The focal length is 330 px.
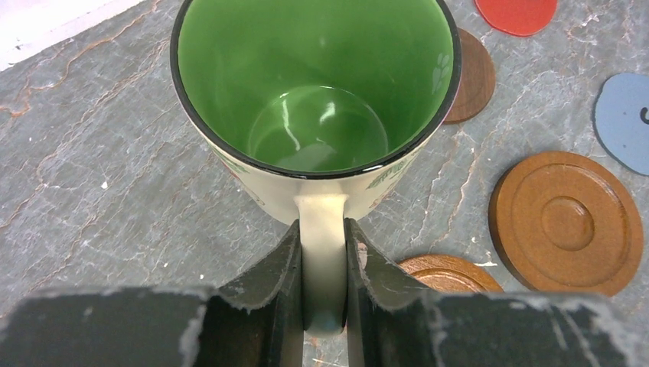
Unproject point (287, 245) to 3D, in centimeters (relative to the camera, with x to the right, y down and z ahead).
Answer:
(-1.4, 2.0, 10.8)

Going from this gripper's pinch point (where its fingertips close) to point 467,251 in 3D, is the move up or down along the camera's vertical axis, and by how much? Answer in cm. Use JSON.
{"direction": "down", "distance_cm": 3.0}

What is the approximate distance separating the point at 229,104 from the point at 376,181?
83 millimetres

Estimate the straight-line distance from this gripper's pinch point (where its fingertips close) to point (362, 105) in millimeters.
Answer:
82

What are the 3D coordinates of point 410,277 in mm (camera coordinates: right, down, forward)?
(20, 23, 82)

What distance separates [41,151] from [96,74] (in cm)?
6.9

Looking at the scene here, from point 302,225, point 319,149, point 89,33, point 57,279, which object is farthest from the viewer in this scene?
point 89,33

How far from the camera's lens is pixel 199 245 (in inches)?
8.97

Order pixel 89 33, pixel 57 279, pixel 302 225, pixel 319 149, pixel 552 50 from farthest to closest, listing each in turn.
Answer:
pixel 552 50 > pixel 89 33 > pixel 57 279 > pixel 319 149 > pixel 302 225

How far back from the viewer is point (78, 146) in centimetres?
23.9

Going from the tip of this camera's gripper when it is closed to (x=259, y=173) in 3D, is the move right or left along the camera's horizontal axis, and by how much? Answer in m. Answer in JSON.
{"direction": "left", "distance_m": 0.021}

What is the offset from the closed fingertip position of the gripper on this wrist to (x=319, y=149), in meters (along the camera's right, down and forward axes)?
(-0.004, -0.039, 0.044)

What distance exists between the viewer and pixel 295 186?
0.11 meters

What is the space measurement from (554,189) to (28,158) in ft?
1.26

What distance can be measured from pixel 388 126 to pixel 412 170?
7.3 centimetres

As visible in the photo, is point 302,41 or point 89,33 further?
point 89,33

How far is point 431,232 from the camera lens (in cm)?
23.9

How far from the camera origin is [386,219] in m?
0.24

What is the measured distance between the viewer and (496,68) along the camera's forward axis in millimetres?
274

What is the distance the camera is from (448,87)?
0.372 ft

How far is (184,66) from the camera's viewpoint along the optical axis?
11.6cm

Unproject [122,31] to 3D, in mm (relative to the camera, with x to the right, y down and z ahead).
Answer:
(-166, -123, 262)

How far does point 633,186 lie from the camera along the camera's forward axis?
0.26 metres

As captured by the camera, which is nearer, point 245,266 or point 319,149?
point 319,149

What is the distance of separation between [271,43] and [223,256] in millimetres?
142

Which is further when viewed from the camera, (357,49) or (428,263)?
(428,263)
